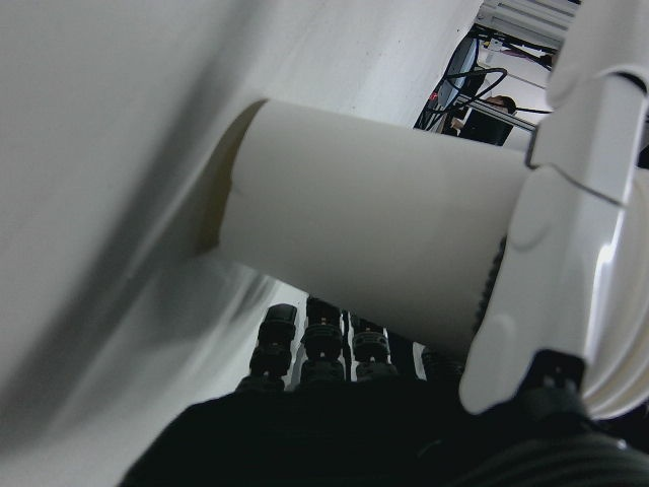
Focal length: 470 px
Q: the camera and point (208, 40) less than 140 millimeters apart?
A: yep
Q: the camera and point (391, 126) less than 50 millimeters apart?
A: nope
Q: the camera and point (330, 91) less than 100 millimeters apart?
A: nope
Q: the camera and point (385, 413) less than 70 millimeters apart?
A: nope
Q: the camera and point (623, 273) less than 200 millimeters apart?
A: yep
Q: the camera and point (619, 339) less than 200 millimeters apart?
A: yep
